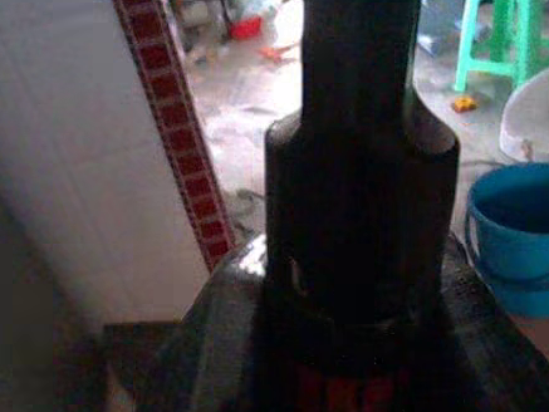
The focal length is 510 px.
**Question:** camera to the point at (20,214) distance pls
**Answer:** About 0.853 m

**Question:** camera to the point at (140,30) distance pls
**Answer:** About 0.754 m

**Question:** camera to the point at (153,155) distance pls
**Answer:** About 0.848 m

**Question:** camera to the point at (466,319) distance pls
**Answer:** About 0.061 m

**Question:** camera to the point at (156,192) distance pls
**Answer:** About 0.879 m

